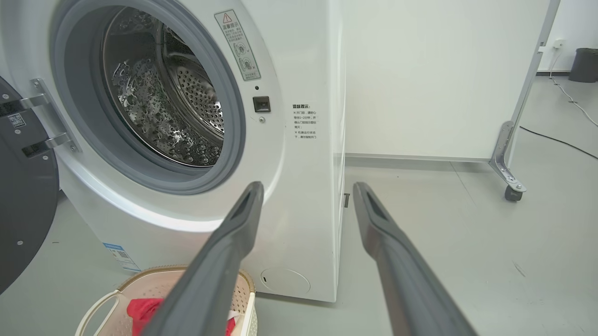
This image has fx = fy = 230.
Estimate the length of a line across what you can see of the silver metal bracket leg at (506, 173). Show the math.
Real size ≈ 24.3 cm
Edges: (499, 133), (512, 200)
Size in the image = sqrt((512 - 499)^2 + (200 - 133)^2) = 68 px
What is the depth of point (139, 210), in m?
0.472
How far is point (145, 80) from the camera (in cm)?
61.0
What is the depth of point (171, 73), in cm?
68.8
